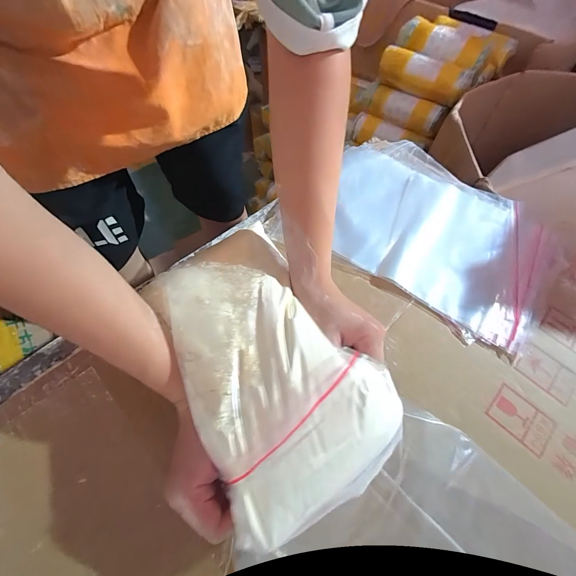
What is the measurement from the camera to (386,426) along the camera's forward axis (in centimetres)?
24.0

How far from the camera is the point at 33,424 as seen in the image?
1.017 ft

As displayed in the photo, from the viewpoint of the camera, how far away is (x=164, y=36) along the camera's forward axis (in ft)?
1.161

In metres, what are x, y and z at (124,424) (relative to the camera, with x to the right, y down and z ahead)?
(-0.175, 0.146, 0.318)

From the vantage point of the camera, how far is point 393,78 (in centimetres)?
81.8

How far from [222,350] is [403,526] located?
0.243 m

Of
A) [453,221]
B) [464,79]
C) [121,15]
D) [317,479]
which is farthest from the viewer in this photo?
[464,79]

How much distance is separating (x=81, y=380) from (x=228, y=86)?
1.478ft

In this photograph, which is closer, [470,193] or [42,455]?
[42,455]

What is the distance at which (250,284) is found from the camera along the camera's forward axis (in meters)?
0.294

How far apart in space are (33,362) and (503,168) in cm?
112.2

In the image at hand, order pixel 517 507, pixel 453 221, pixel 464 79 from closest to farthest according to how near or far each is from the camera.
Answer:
pixel 517 507, pixel 453 221, pixel 464 79

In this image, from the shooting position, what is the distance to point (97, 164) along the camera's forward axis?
421 mm

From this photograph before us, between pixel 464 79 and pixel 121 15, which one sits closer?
pixel 121 15

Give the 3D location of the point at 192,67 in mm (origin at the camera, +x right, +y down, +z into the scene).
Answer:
(-126, -293, 395)

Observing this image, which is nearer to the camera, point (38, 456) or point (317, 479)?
point (317, 479)

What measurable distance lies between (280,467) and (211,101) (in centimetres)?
47.7

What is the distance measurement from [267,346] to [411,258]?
0.279 m

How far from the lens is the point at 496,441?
1.036ft

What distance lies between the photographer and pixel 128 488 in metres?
0.287

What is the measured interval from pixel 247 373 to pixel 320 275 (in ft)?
0.379

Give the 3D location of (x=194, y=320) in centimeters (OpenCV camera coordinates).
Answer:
(-9.0, 3.1, 28.4)

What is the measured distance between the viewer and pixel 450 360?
36.1 centimetres
